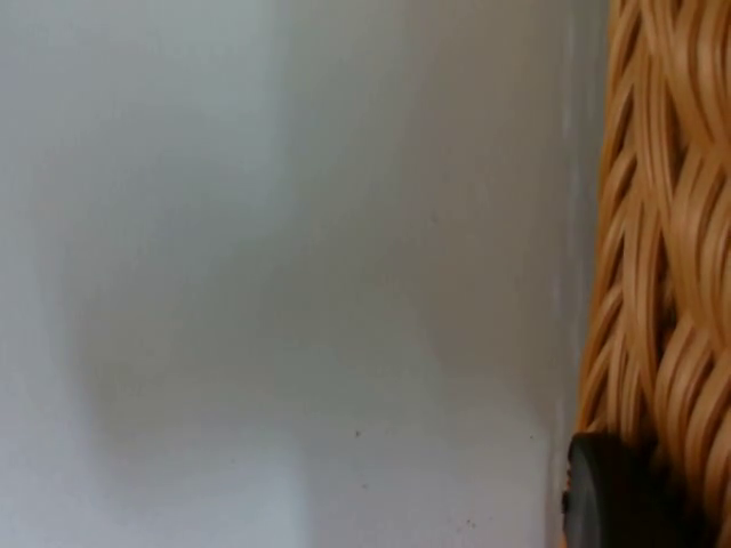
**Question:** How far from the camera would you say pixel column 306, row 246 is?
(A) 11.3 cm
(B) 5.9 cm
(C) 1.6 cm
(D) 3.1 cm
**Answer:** (A) 11.3 cm

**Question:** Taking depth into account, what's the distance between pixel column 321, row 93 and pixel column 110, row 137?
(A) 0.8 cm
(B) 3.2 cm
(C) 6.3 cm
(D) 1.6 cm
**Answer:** (B) 3.2 cm

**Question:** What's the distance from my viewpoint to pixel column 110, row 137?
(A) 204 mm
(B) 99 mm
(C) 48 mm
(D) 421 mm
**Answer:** (B) 99 mm

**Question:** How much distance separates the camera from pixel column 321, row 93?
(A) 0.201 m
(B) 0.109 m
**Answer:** (B) 0.109 m

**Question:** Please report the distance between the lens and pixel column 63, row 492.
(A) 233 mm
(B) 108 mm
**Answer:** (B) 108 mm

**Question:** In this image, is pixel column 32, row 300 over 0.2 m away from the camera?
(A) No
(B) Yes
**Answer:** (A) No

